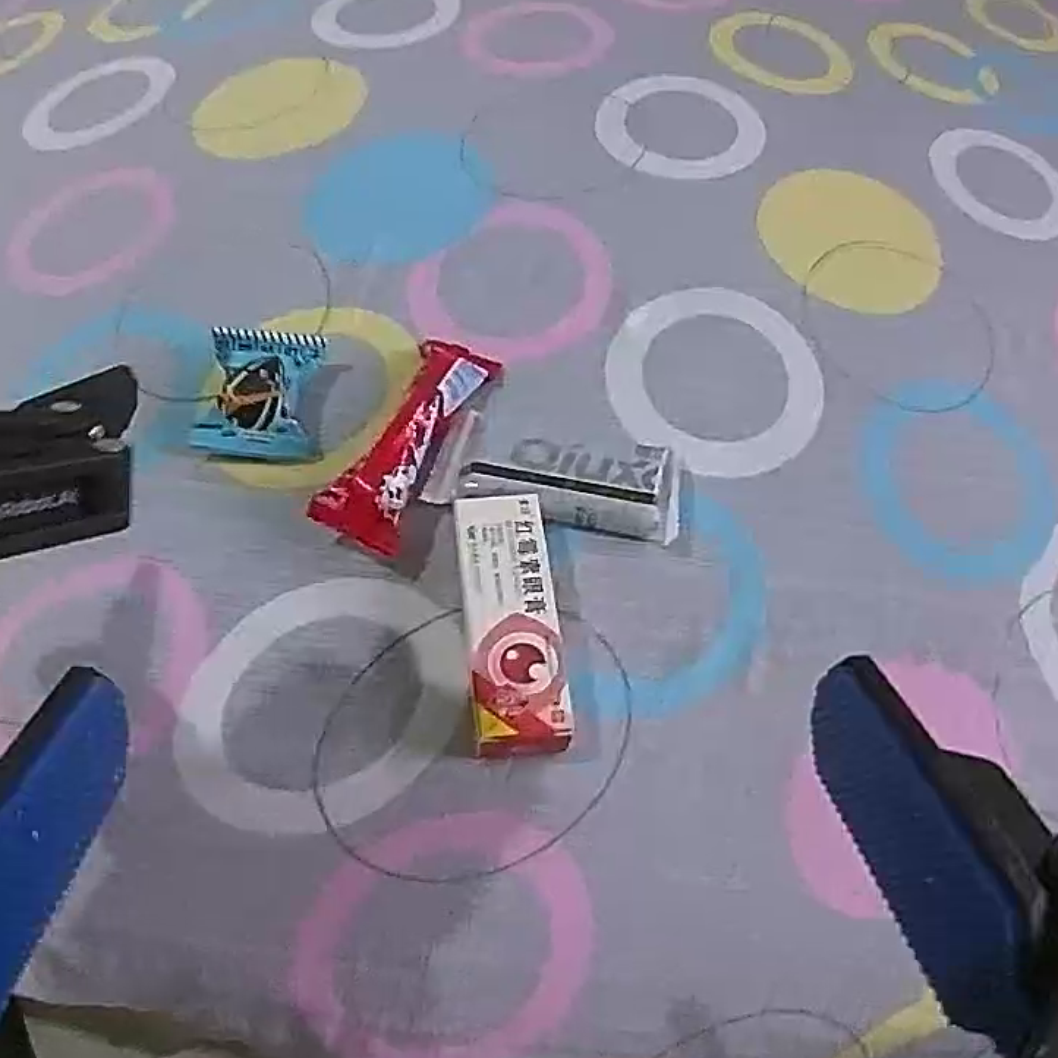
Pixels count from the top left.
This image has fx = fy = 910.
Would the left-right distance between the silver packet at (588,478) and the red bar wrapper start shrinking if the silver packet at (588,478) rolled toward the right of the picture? No.
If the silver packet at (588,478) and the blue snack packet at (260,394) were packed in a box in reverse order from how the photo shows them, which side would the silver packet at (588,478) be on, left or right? Left.
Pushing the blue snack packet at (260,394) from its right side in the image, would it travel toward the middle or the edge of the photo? The edge.
